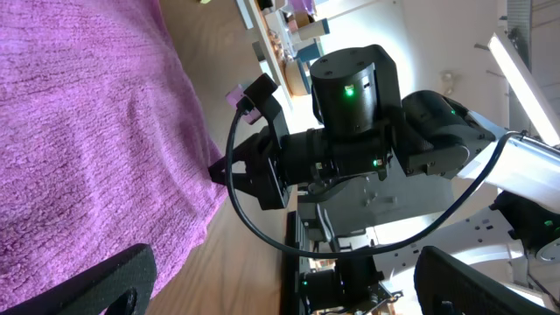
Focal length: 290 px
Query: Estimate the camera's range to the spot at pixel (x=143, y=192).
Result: 23 cm.
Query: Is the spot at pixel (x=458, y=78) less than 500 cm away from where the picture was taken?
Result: yes
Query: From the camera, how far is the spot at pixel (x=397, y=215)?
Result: Approximately 345 cm.
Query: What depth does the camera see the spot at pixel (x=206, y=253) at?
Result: 30 cm or so.
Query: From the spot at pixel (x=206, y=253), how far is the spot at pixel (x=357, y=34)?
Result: It comes to 324 cm.
